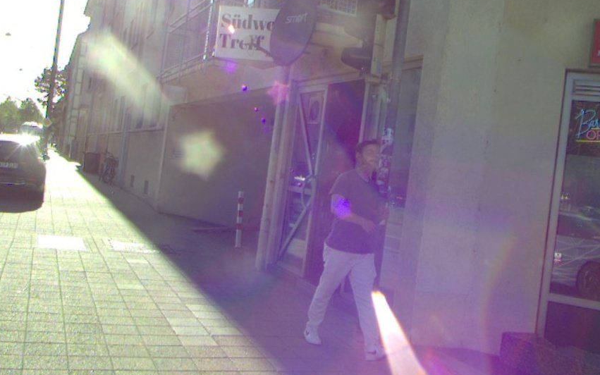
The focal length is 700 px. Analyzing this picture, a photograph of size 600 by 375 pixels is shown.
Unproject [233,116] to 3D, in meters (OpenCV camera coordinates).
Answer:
(-1.75, -1.77, 17.89)

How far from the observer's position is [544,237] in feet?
21.3

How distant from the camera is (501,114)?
6651 mm

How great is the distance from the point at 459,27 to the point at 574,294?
8.42 feet

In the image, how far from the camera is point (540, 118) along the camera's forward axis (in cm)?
652

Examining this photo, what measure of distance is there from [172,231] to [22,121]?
36.5 meters

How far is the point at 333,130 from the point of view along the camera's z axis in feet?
33.3

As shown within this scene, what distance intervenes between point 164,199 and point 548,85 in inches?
487

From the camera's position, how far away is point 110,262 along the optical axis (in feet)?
29.9

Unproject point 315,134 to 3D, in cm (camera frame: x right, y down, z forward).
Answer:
(21, -73, 998)

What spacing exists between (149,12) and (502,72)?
1873 cm

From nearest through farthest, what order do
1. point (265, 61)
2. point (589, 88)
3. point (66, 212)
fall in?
1. point (589, 88)
2. point (265, 61)
3. point (66, 212)

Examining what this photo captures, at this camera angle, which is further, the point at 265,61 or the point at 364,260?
the point at 265,61

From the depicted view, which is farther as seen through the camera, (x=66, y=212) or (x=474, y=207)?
(x=66, y=212)

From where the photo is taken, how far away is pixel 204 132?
1767 cm

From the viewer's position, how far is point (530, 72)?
21.5 ft

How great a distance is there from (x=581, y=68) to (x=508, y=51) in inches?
25.9

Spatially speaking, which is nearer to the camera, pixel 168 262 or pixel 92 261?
pixel 92 261

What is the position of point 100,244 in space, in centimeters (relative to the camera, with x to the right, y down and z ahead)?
(-310, 85, 1071)

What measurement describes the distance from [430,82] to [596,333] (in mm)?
2627

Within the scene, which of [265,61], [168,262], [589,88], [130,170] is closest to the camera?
[589,88]

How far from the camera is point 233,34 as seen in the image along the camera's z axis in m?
8.30

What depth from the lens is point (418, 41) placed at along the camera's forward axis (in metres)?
6.83
